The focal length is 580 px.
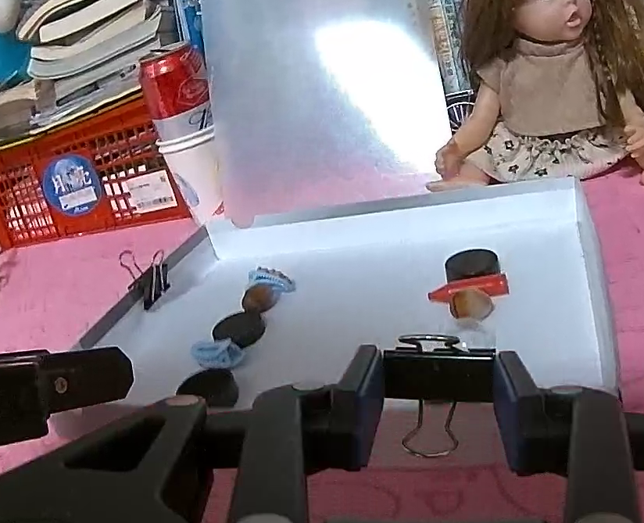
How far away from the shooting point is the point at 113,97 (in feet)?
1.950

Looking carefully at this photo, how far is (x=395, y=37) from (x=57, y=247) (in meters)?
0.484

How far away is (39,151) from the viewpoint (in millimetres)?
692

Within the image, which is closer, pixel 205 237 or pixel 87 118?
pixel 205 237

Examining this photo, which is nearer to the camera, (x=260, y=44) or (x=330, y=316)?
(x=330, y=316)

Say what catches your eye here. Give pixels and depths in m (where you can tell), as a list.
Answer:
- case [592, 263]
- black binder clip [440, 377]: 0.137 m

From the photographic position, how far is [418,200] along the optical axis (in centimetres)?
42.1

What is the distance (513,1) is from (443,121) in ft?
0.434

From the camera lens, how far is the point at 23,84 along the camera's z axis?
0.618 m

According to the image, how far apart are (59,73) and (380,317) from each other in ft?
1.677

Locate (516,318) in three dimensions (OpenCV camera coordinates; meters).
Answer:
(0.103, 0.032, 0.301)

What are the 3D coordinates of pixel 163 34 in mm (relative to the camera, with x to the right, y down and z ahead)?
(-178, -236, 579)

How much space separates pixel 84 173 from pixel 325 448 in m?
0.675

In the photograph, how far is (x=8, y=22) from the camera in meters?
0.640

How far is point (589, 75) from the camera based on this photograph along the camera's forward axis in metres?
0.424

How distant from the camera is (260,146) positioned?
1.809 ft

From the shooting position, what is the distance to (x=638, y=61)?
16.11 inches

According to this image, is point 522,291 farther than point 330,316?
No
